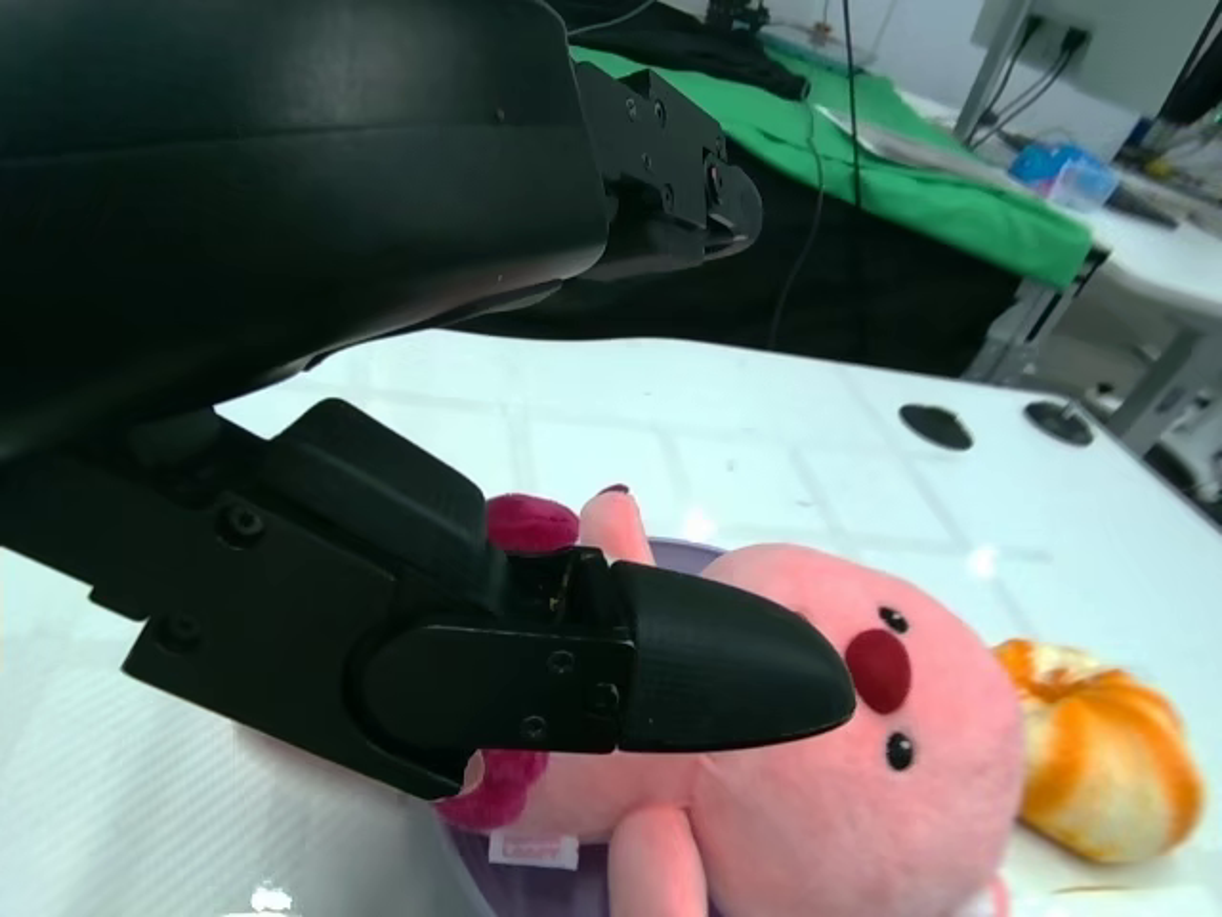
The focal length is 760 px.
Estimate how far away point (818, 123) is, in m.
0.927
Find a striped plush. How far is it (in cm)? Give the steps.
Position in the image: (1098, 765)
Edges: (1089, 655), (1122, 863)
Span in the image = sqrt((1122 - 1089)**2 + (863 - 655)**2) = 211 px
True span ~ 9.0 cm
Depth = focal length * true span / span in the image = 760 * 9.0 / 211 = 32.4 cm
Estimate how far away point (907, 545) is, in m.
0.448
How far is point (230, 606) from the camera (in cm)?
8.4
